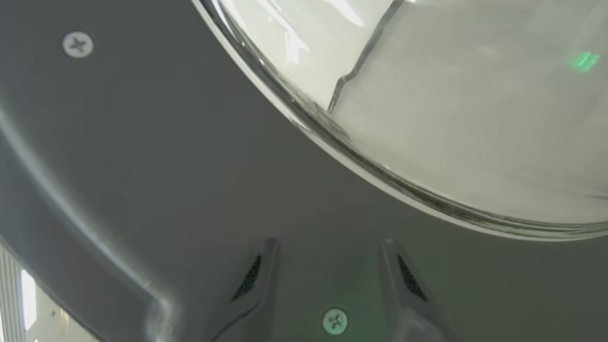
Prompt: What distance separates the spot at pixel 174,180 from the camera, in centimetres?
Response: 8.8

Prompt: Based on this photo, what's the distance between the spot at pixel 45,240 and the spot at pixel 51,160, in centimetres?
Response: 1.9

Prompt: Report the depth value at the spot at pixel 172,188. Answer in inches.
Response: 3.5

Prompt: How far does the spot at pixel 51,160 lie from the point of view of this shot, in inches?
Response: 3.4

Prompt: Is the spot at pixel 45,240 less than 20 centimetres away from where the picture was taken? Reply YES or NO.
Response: YES.

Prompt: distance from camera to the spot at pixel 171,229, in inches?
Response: 3.4

